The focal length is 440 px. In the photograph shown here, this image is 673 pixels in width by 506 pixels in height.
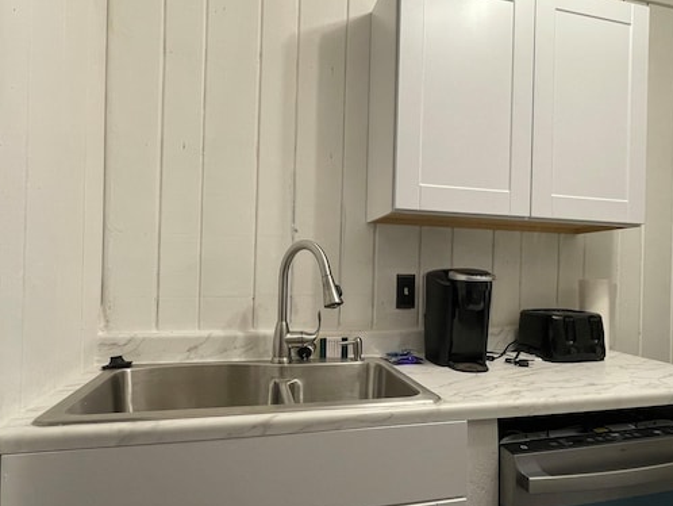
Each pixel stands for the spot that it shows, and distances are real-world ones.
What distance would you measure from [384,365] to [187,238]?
723mm

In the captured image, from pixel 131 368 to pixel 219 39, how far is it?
40.6 inches

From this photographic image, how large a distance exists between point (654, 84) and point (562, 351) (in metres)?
1.23

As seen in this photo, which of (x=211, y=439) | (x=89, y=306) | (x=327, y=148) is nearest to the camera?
(x=211, y=439)

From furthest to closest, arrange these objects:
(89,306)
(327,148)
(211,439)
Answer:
(327,148) → (89,306) → (211,439)

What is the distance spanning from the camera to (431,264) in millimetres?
1574

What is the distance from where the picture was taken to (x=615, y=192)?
138cm

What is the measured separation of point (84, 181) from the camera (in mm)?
1210

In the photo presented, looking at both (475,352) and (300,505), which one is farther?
(475,352)

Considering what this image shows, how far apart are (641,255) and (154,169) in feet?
6.05

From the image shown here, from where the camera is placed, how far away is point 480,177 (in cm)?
129

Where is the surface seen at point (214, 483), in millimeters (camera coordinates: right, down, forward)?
(-220, 418, 799)

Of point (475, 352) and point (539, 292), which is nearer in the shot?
point (475, 352)

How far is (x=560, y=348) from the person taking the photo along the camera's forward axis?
4.51 ft

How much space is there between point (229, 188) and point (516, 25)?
39.6 inches

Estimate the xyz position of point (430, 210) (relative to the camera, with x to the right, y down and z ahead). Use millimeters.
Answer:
(271, -120, 1262)

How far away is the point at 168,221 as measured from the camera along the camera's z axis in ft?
4.64

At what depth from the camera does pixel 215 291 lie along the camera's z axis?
4.68ft

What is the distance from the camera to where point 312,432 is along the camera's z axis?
2.74 feet

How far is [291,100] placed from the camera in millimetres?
1511

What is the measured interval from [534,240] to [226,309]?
1.15 m

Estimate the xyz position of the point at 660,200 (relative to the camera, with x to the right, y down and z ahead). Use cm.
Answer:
(134, -21, 175)

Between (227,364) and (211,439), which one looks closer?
(211,439)
